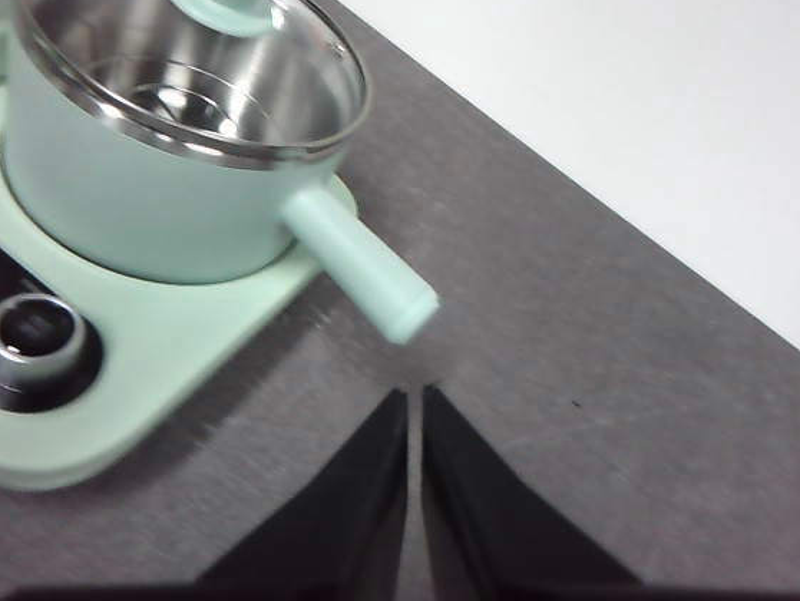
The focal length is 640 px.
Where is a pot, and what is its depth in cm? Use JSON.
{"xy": [188, 99], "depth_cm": 35.1}
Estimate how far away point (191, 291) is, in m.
0.31
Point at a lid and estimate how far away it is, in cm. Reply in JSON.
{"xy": [197, 55], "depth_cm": 33.6}
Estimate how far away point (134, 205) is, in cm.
27.2
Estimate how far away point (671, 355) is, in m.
0.58
